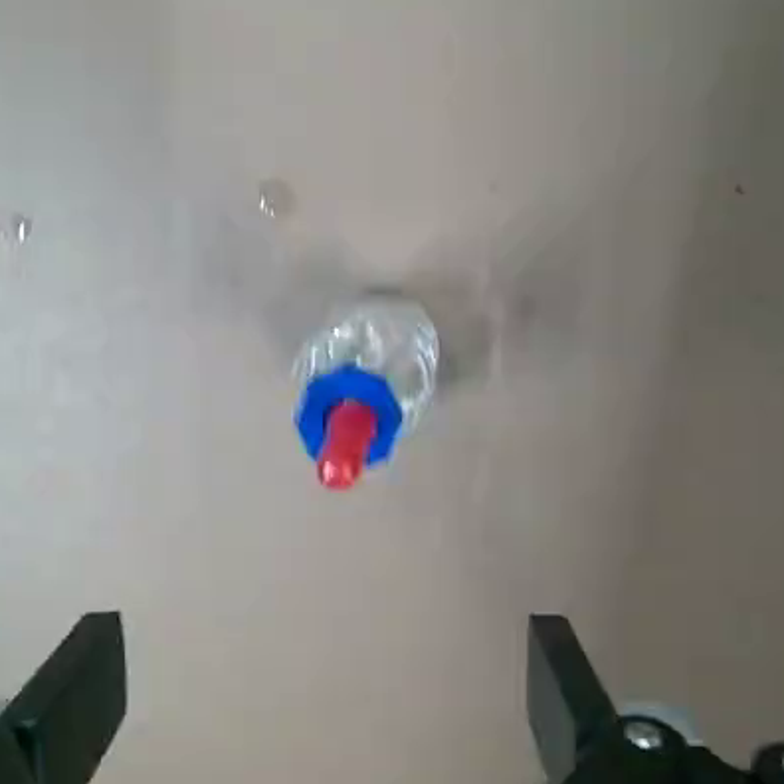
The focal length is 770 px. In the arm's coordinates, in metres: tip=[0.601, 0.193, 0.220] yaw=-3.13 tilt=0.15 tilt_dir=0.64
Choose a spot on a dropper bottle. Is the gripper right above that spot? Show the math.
Dropper bottle: at (361, 387)
Going straight down, the gripper lands at: (385, 460)
Offset right in the image ≈ -0.009 m
Offset up in the image ≈ 0.026 m
Image right, in the arm's axes = (cos(yaw), sin(yaw)) = (cos(-3.13), sin(-3.13)) = (-1.000, -0.012)
Image up, in the arm's axes = (-sin(yaw), cos(yaw)) = (0.012, -1.000)
Move = offset right × image right + offset up × image up = -0.009 × (-1.000, -0.012) + 0.026 × (0.012, -1.000) = (0.009, -0.026) m
Target = tip + move = (0.601, 0.193) + (0.009, -0.026) = (0.610, 0.167) m
Length of the move = √(0.009² + (-0.026)²) = 0.028 m
Lined up (within 0.02 m)? 0.028 ≥ 0.02, so no
